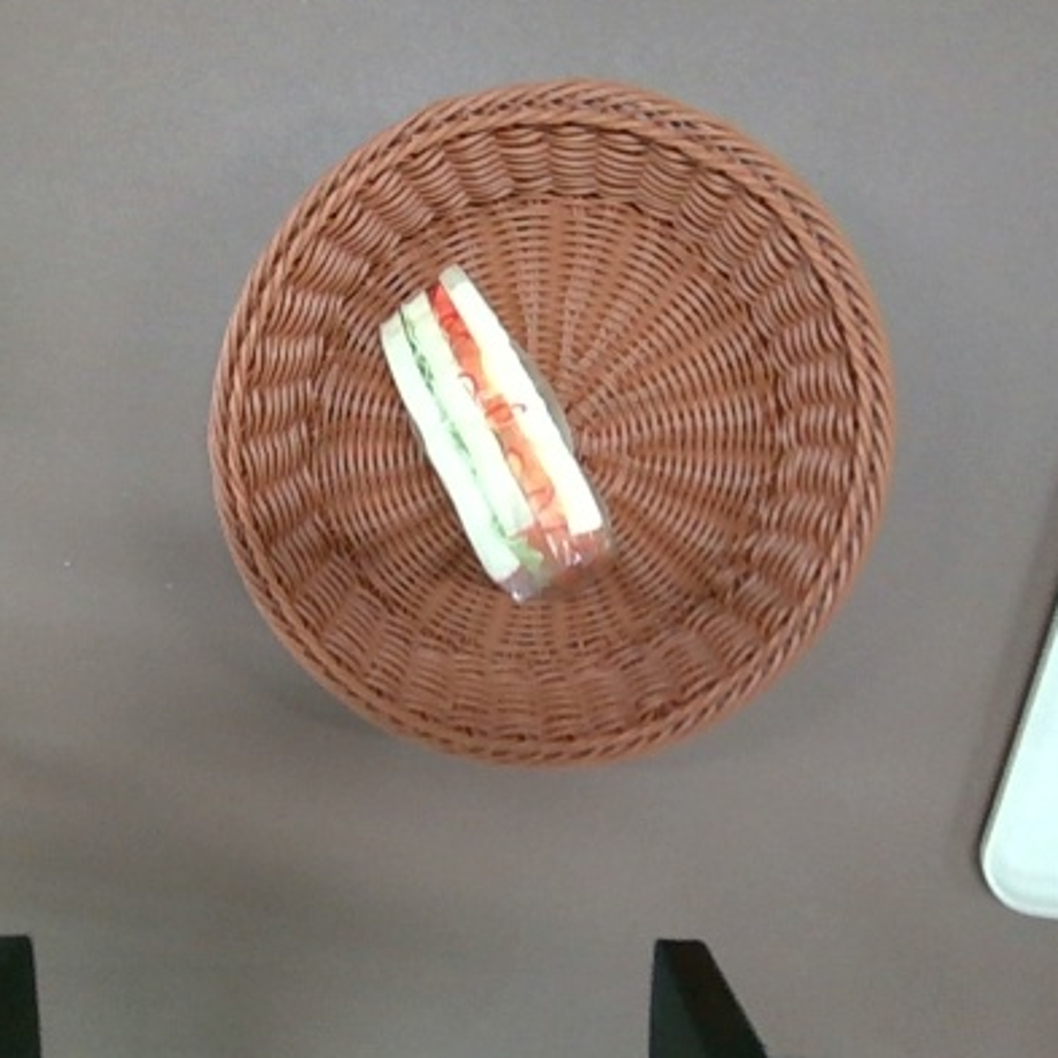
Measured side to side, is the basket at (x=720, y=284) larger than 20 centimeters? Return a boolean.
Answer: true
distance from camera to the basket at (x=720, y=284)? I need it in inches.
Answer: 18.4 inches
